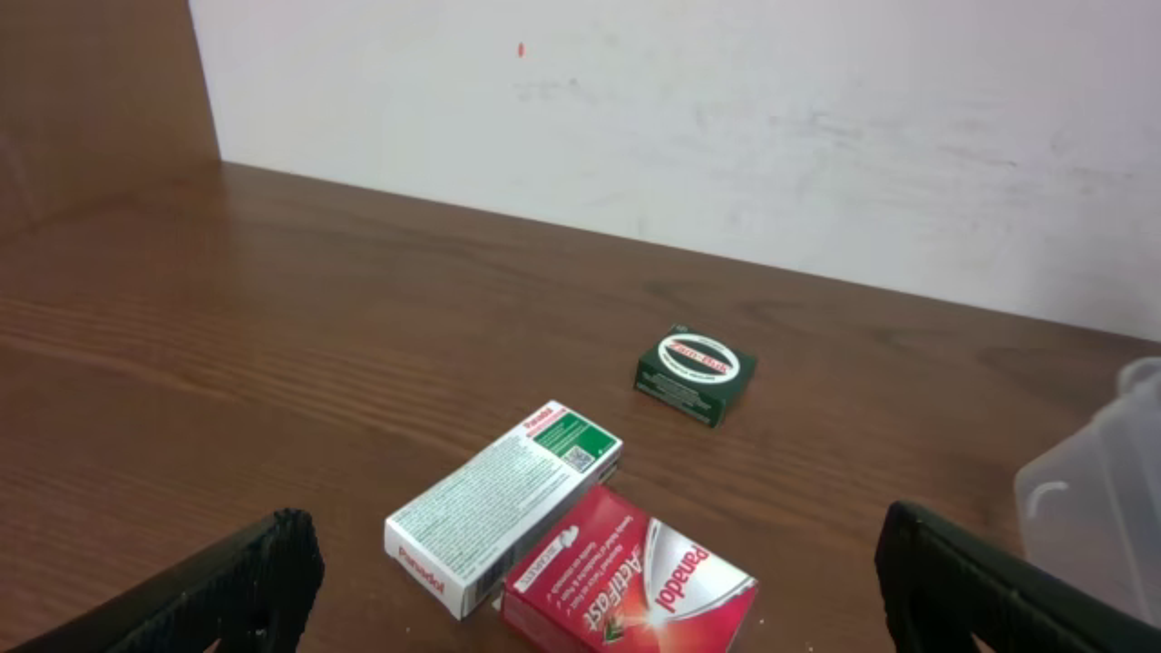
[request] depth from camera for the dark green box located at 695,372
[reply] 385 millimetres
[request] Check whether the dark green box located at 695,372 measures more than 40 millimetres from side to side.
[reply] yes
